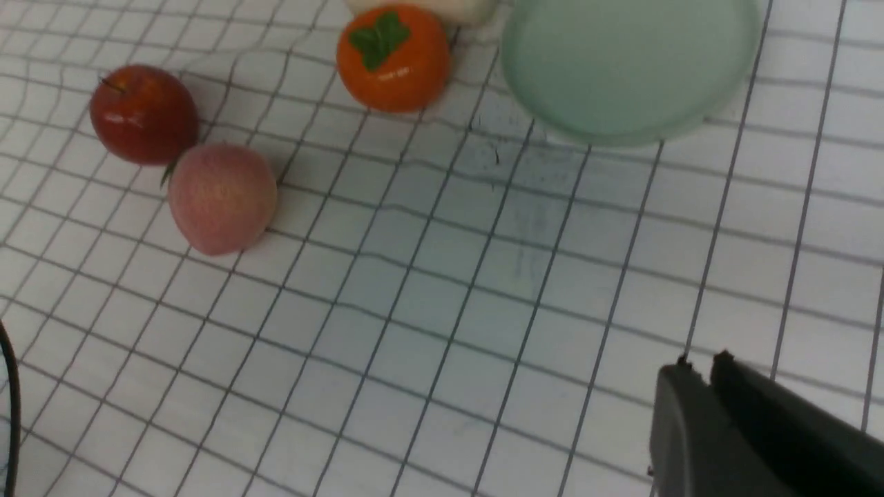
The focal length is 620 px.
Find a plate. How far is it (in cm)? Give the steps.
Location: (624, 67)
Opposite edges: (503, 72), (749, 72)
Size in pixels = 749 − 503 = 246 px
Real size ≈ 17.5 cm
Distance from the camera = focal length × real size ÷ size in pixels = 620 × 17.5 ÷ 246 = 44.1 cm
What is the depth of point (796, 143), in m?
0.416
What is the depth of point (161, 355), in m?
0.477
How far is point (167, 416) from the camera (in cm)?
45.2
